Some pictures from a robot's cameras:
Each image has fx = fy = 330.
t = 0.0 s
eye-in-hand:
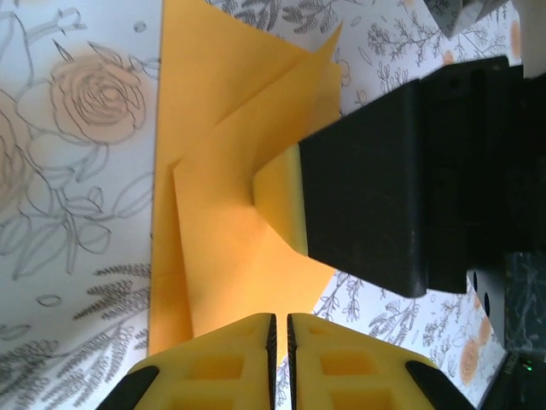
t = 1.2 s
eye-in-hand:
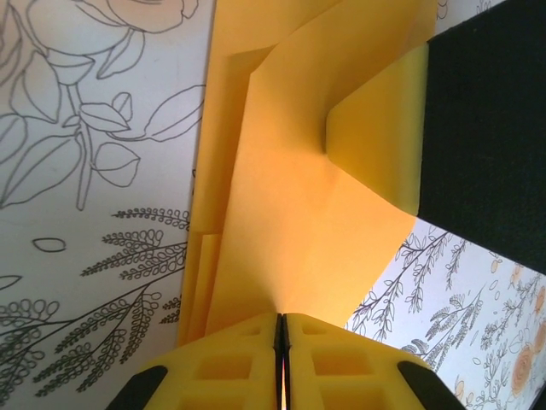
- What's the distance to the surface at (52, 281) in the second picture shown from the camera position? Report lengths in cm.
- Looking through the camera, the surface at (52, 281) in the second picture shown is about 6.7 centimeters away.
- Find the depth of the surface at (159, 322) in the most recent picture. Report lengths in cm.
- The estimated depth of the surface at (159, 322) in the most recent picture from the camera is 8.1 centimeters.
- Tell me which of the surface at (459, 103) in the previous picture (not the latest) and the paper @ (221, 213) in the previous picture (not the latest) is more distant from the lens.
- Of the pair the surface at (459, 103) in the previous picture (not the latest) and the paper @ (221, 213) in the previous picture (not the latest), the one farther out is the paper @ (221, 213) in the previous picture (not the latest).
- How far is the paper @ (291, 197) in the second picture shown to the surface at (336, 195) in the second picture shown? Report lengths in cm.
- The real-world distance between the paper @ (291, 197) in the second picture shown and the surface at (336, 195) in the second picture shown is approximately 1.8 centimeters.
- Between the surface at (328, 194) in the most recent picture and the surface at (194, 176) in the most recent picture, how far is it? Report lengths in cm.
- Straight-line distance, the surface at (194, 176) in the most recent picture to the surface at (328, 194) in the most recent picture: 4.5 centimeters.
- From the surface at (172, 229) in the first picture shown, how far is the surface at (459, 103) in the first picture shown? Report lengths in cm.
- The distance separating the surface at (172, 229) in the first picture shown and the surface at (459, 103) in the first picture shown is roughly 9.7 centimeters.
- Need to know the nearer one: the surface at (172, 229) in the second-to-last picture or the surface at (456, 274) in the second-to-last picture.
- When the surface at (172, 229) in the second-to-last picture and the surface at (456, 274) in the second-to-last picture are compared by distance to the camera, the closer is the surface at (456, 274) in the second-to-last picture.
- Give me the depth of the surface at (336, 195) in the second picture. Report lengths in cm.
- The range from the camera to the surface at (336, 195) in the second picture is 10.9 centimeters.
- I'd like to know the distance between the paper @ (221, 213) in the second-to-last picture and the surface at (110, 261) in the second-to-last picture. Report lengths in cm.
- The 3D distance between the paper @ (221, 213) in the second-to-last picture and the surface at (110, 261) in the second-to-last picture comes to 4.2 centimeters.
